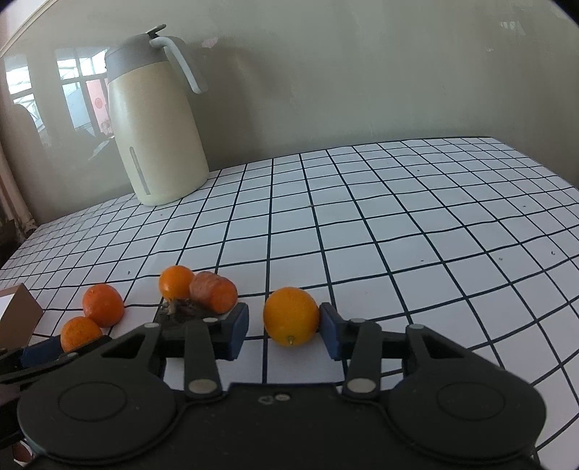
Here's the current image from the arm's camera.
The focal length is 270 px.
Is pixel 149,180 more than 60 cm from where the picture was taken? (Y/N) N
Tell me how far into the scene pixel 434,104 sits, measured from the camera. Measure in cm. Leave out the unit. 41.1
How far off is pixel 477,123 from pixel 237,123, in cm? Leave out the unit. 49.6
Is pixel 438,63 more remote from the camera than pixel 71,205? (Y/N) N
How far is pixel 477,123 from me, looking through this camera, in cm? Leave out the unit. 42.1
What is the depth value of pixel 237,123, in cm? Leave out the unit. 44.4
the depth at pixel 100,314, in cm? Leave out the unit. 17.8
